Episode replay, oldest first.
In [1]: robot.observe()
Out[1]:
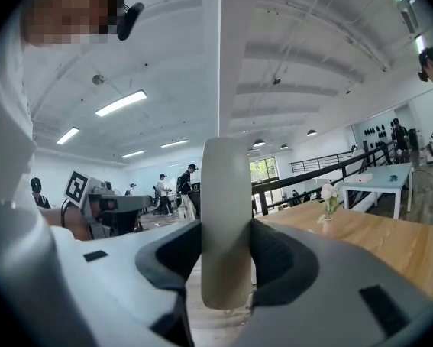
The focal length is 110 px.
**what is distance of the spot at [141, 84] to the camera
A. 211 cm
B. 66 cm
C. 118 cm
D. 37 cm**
A. 211 cm

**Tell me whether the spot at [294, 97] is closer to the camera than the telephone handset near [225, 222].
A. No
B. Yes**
A. No

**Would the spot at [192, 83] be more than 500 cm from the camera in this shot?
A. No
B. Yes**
A. No

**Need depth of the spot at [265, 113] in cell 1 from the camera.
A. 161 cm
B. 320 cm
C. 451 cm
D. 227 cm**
C. 451 cm

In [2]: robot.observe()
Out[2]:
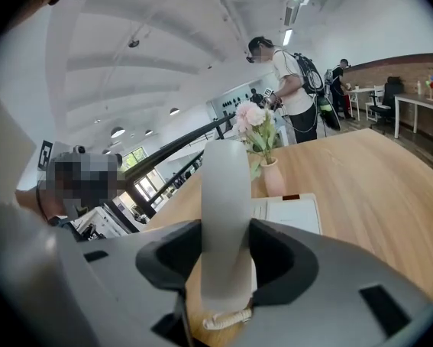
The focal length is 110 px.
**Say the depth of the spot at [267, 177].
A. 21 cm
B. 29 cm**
B. 29 cm

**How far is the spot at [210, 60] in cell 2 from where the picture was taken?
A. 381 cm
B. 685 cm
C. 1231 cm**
A. 381 cm

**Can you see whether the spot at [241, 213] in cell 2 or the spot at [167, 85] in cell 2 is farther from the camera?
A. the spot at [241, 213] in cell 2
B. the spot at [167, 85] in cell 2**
B. the spot at [167, 85] in cell 2

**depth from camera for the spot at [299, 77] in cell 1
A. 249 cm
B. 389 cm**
A. 249 cm

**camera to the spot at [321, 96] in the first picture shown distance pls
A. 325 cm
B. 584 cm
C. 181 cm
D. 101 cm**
A. 325 cm

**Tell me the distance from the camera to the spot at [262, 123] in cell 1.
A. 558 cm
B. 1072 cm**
A. 558 cm

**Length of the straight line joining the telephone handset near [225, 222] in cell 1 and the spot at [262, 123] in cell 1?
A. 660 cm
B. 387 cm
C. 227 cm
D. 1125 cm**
A. 660 cm

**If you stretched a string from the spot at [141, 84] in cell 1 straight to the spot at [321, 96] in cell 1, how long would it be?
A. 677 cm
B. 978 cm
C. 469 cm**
A. 677 cm

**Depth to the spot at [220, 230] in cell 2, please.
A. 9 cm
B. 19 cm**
A. 9 cm

